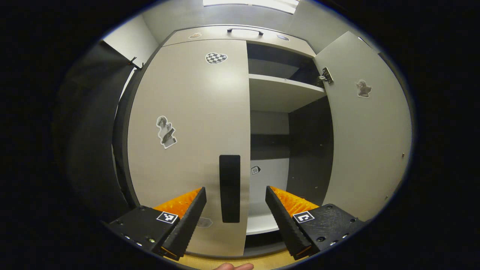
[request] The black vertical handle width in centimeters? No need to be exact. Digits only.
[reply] 3
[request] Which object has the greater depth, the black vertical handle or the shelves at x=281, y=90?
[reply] shelves
